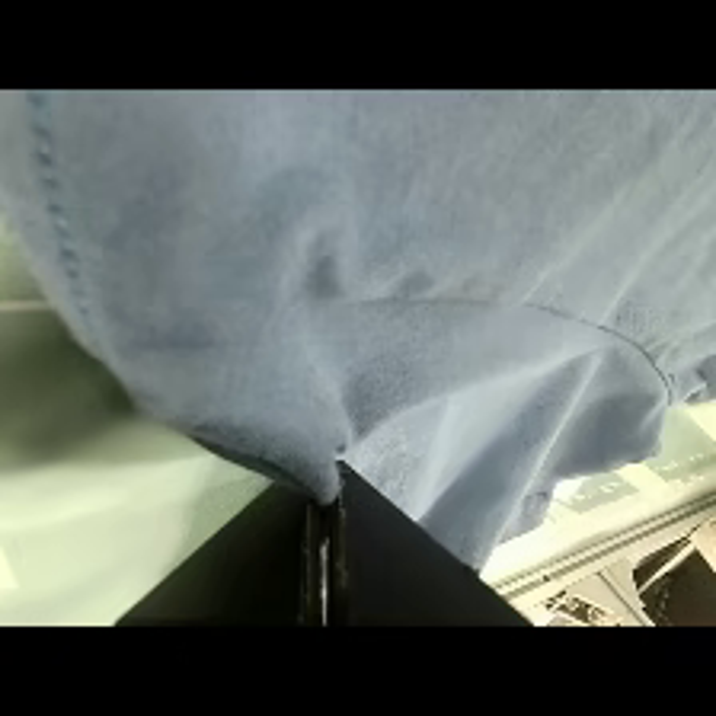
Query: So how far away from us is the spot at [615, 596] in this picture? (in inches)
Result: It's roughly 18.8 inches from the lens.
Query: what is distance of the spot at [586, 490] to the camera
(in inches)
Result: Its depth is about 14.1 inches.
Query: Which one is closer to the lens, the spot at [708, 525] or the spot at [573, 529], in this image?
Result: the spot at [573, 529]
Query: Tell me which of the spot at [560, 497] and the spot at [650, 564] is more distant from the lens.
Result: The spot at [650, 564] is deeper.
